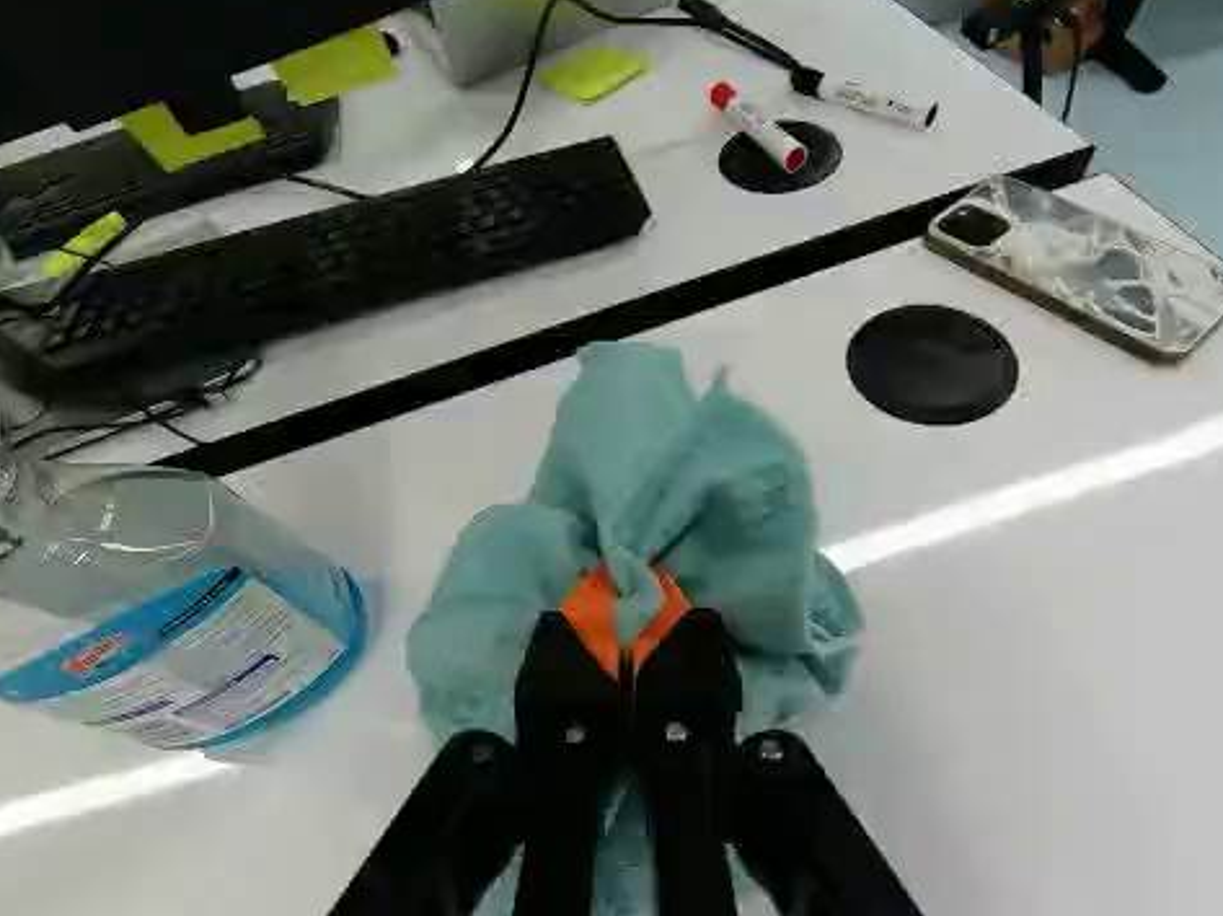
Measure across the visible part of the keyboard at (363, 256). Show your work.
Physical size ≈ 43.1 cm
Endpoints: (39, 347), (634, 181)
Size in the image = √((634 - 39)² + (347 - 181)²) = 618 px
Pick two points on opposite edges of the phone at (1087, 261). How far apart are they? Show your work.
Physical size ≈ 15.8 cm
Endpoints: (964, 200), (1216, 326)
Size in the image = √((1216 - 964)² + (326 - 200)²) = 282 px
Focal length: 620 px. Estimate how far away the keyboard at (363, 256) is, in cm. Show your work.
Distance from the camera = focal length × physical size / size in the image = 620 × 43.1 / 618 = 43.2 cm
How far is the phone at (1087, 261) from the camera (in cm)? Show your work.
Distance from the camera = focal length × physical size / size in the image = 620 × 15.8 / 282 = 34.7 cm
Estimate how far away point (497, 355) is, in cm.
41.1
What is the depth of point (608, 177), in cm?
44.6
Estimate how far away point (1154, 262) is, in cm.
35.4
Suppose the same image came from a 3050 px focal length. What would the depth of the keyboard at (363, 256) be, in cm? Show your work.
Distance from the camera = focal length × physical size / size in the image = 3050 × 43.1 / 618 = 212.7 cm
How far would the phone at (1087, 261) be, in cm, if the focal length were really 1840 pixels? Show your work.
Distance from the camera = focal length × physical size / size in the image = 1840 × 15.8 / 282 = 103.1 cm
